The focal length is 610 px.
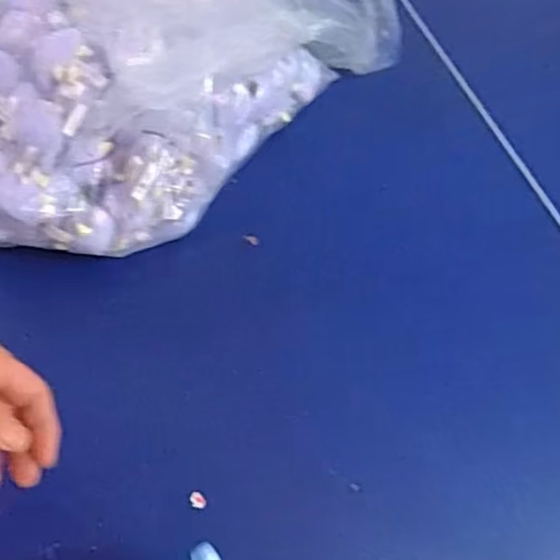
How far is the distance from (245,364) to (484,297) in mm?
278

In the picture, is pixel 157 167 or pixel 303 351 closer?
pixel 157 167

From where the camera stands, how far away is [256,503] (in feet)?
1.828

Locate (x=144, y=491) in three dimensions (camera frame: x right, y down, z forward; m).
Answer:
(-0.125, 0.193, 0.550)

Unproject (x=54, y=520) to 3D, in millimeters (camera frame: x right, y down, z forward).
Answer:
(-201, 215, 527)

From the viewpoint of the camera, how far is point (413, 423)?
62.4cm

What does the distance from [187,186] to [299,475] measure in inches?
11.37

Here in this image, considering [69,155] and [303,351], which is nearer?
[69,155]

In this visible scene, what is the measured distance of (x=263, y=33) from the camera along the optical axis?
61.0cm

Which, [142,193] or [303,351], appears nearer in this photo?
[142,193]

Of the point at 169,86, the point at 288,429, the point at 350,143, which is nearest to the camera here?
the point at 169,86

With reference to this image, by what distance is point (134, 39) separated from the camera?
549mm

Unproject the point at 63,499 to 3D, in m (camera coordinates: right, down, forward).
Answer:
(-0.197, 0.199, 0.535)

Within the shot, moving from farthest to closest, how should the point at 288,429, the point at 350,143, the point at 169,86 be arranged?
the point at 350,143
the point at 288,429
the point at 169,86

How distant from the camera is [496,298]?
710 millimetres

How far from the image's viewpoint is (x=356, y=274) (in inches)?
27.06

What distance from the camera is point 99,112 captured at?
56.4cm

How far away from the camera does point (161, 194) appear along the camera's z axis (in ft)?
1.880

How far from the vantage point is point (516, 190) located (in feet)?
2.382

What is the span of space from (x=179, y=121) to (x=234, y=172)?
0.152 m

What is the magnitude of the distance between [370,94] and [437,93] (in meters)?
0.073

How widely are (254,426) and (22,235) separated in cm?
28.9

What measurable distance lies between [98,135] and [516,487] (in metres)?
0.502
